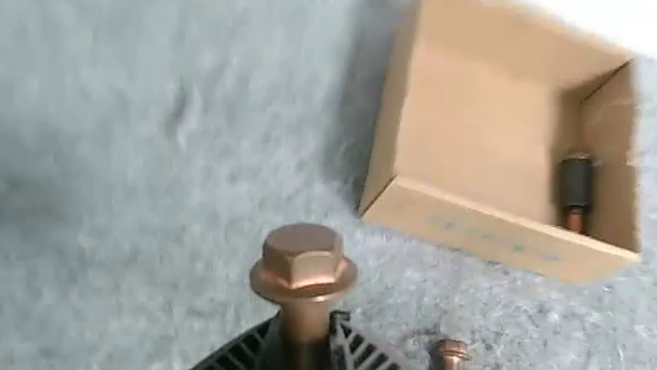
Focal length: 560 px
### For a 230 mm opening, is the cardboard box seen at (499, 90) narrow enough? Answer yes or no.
Yes.

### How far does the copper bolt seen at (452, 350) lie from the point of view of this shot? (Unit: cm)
30.7

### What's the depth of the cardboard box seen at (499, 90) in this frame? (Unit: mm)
384

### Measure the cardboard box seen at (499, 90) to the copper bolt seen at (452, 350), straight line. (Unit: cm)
18.7

